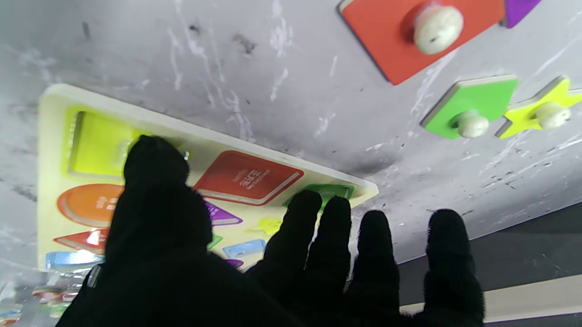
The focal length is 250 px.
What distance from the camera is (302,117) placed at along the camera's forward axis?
11.4cm

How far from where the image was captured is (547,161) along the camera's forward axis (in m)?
0.200

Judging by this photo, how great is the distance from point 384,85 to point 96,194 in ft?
0.476

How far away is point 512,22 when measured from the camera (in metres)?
0.086

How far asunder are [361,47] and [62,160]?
0.125 m

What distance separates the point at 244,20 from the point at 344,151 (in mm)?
89

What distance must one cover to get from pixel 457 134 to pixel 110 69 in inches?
6.48

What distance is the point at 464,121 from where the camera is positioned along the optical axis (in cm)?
12.3

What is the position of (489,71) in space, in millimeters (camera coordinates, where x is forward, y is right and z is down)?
(107, 85, -39)

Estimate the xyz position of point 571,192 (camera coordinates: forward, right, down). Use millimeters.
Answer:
(281, 324, 39)

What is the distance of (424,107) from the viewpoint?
122mm

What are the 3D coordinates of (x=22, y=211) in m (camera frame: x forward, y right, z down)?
(0.142, -0.158, 0.030)

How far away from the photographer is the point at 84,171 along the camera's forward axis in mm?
106

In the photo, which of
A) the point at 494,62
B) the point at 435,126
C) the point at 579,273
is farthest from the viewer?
the point at 579,273

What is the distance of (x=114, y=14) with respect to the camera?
2.69 inches

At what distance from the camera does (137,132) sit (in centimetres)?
9.3

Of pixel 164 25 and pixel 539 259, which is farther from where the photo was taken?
pixel 539 259

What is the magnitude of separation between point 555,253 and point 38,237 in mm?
545

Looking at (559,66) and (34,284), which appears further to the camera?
(34,284)

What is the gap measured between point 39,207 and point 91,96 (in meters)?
0.090

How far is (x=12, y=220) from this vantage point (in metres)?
0.150

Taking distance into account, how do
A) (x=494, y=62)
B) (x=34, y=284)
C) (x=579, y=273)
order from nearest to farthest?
(x=494, y=62)
(x=34, y=284)
(x=579, y=273)

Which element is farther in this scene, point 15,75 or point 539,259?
point 539,259
